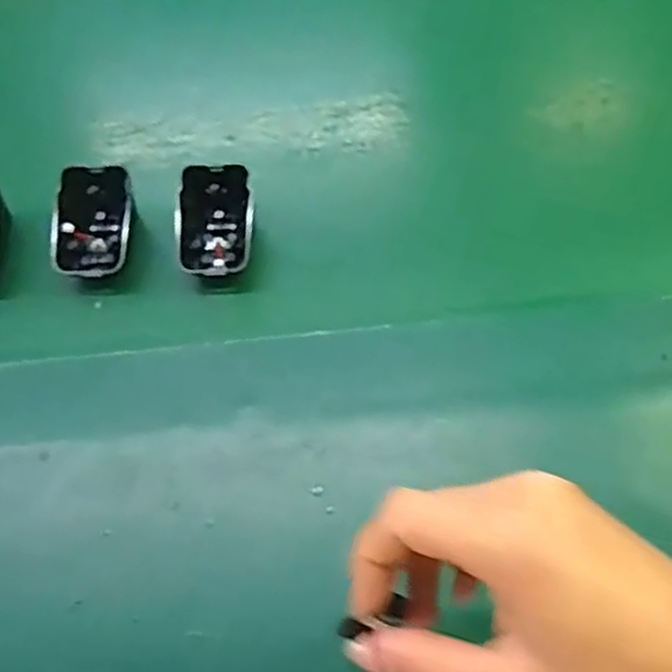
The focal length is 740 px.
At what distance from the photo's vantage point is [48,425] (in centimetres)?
43.2

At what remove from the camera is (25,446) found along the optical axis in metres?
0.427

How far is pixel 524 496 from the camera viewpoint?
0.246 metres

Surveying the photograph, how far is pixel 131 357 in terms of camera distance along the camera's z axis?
1.450ft

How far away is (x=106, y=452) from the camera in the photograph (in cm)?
42.4

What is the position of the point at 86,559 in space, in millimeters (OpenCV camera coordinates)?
(-127, 115, 396)

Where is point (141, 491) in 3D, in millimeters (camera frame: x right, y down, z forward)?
(-103, 84, 410)

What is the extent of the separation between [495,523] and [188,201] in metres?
0.299

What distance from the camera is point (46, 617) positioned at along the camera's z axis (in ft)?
1.268

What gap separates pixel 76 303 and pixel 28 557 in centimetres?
15.4

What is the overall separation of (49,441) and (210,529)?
107 millimetres

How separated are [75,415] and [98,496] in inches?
2.03

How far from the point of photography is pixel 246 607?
38.1cm

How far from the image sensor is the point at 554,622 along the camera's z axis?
22.8 cm

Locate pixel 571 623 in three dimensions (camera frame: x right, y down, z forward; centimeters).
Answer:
(7.4, 8.9, 22.5)

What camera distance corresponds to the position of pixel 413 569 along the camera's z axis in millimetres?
296

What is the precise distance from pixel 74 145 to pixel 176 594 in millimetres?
728
